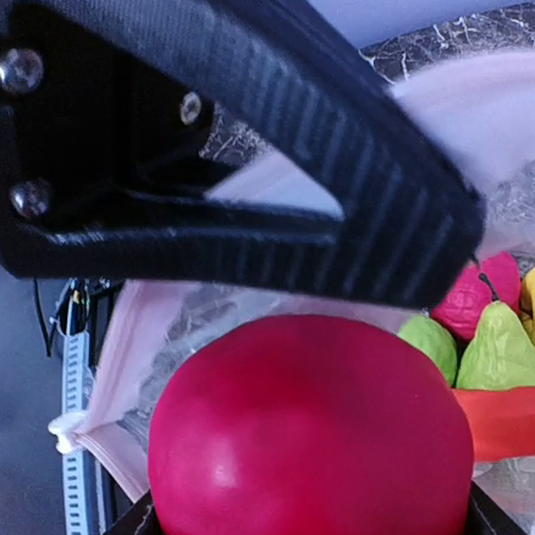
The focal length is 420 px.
Would the lens need a longer focus distance for the red pepper seen at (x=523, y=420) than for the green fruit seen at (x=422, y=332)?
no
Relative to the red round fruit seen at (x=310, y=445), does the red pepper seen at (x=523, y=420) belong to the foreground or the background of the shot?
the background
If a radar at the camera scanned the scene, which of the red round fruit seen at (x=310, y=445) or the green fruit seen at (x=422, y=332) would give the longer echo delay?
the green fruit
If this photo were rotated 180 degrees, would the red pepper seen at (x=523, y=420) end up right of centre?
no
Is it untrue that the green fruit seen at (x=422, y=332) is not right of the red round fruit seen at (x=310, y=445)?
yes
Turn this picture upside down. Is the green fruit seen at (x=422, y=332) then on the right or left of the red round fruit seen at (x=310, y=445)?
left
